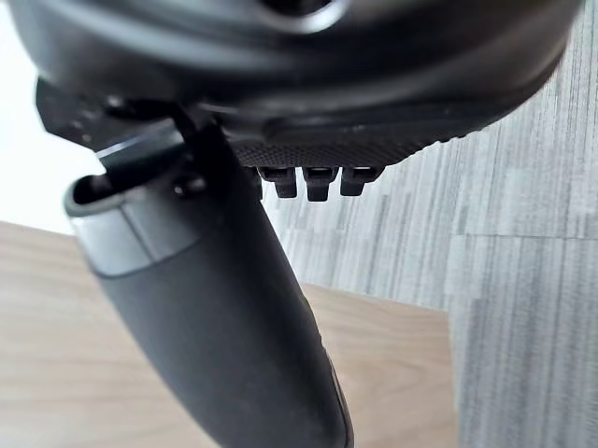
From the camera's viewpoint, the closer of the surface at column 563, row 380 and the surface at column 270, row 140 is the surface at column 270, row 140.
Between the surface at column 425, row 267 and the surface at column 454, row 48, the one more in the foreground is the surface at column 454, row 48.
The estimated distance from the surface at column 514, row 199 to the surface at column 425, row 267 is 22.8 cm.
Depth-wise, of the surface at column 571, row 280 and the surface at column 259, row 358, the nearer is the surface at column 259, row 358.
